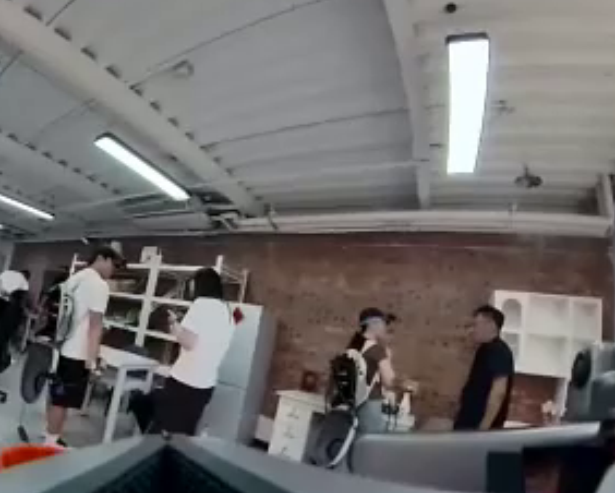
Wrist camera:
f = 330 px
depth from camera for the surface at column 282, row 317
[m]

About 3.63m.

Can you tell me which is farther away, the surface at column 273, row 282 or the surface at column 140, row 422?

The surface at column 273, row 282.

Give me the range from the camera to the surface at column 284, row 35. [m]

About 1.84m.

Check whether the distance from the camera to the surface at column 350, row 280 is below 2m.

No.

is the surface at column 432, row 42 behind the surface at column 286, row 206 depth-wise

No.

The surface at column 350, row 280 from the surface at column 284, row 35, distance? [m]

About 2.40m.

